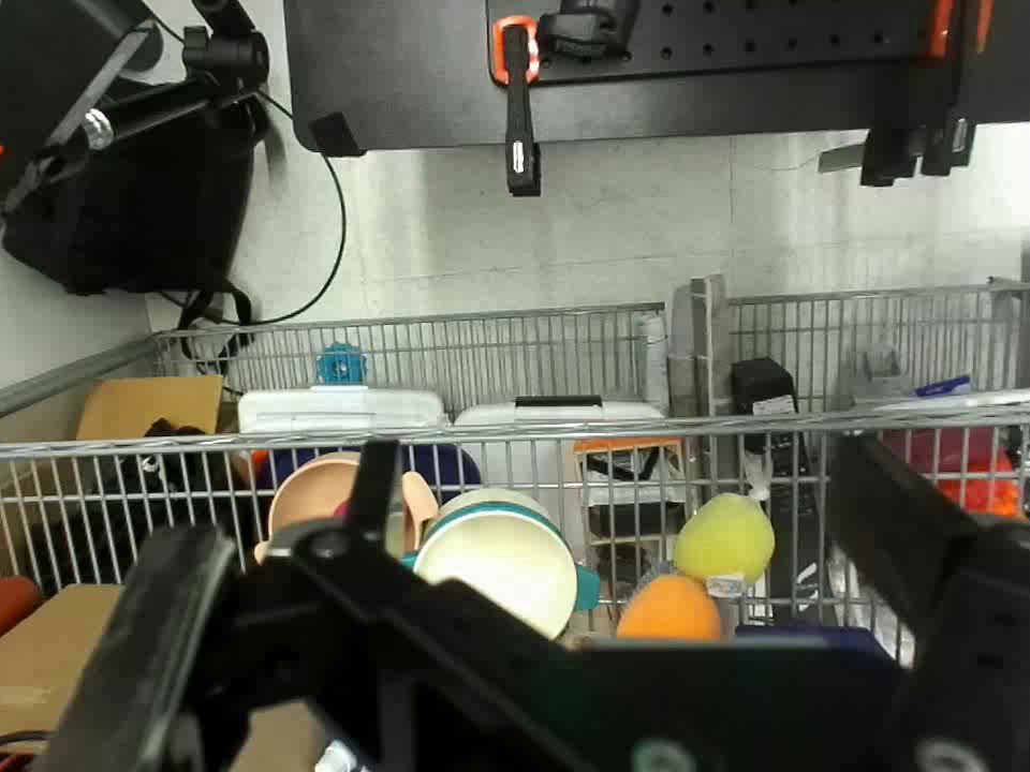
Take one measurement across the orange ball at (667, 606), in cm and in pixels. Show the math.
Physical span ≈ 6.0 cm
Opposite edges: (628, 605), (715, 608)
Span in pixels = √((715 − 628)² + (608 − 605)²) = 87 px
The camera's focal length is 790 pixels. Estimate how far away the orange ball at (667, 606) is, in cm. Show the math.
Depth = focal length × physical span ÷ span in pixels = 790 × 6.0 ÷ 87 = 54.5 cm
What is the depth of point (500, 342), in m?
1.286
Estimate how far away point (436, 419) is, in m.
1.084
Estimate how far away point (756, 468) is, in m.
0.622
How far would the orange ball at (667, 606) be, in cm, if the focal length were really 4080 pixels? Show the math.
Depth = focal length × physical span ÷ span in pixels = 4080 × 6.0 ÷ 87 = 281.4 cm
